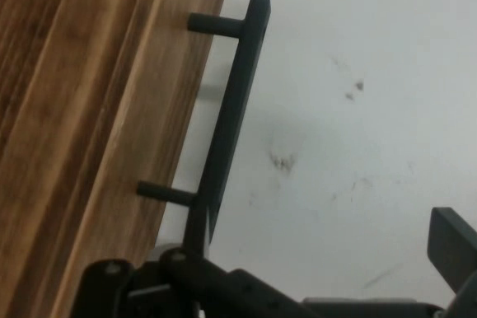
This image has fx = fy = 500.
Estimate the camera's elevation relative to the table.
376 mm
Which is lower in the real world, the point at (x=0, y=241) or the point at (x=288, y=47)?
the point at (x=288, y=47)
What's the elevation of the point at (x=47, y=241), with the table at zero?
133 mm
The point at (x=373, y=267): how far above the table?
0 mm
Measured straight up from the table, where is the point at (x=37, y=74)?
136 mm
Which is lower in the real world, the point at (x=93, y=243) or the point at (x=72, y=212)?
the point at (x=93, y=243)
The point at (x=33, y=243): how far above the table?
134 mm
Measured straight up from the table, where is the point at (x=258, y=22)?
70 mm
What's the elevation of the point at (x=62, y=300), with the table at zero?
123 mm
